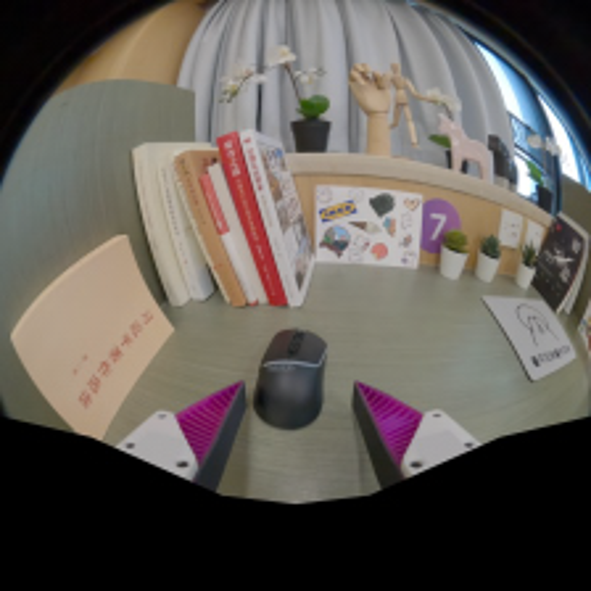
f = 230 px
How wide does the hand have to open to take the dark grey computer mouse in centimetres?
Answer: roughly 6.0 cm
depth from camera for the pale green desk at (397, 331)
Measure in centimetres.
Answer: roughly 27.0 cm
How far away does the dark grey computer mouse sit from the point where this was shot in centimetres?
Answer: roughly 18.2 cm
